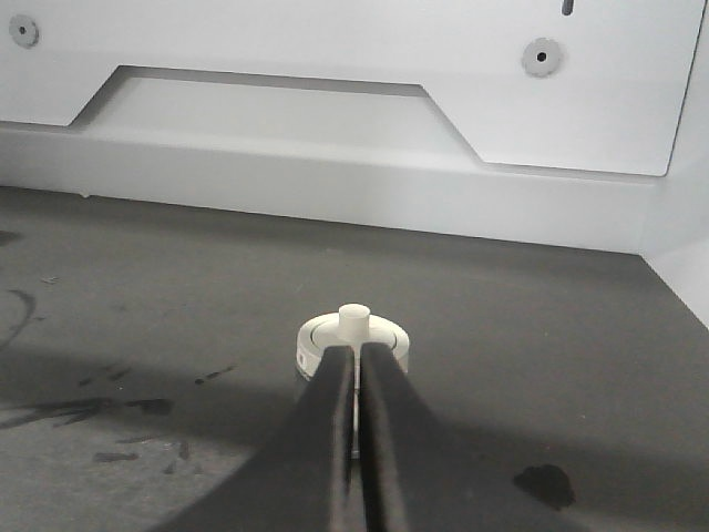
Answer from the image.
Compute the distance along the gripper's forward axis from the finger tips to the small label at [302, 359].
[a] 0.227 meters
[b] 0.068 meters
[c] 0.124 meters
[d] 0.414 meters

a

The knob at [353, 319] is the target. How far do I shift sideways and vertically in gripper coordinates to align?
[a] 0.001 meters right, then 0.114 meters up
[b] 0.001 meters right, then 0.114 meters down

b

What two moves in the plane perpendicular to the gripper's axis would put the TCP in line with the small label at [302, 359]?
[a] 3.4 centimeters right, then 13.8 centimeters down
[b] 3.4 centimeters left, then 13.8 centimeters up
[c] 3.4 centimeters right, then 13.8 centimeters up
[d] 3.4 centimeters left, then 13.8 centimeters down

d

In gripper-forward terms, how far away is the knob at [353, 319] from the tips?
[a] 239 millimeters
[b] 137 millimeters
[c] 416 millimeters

a

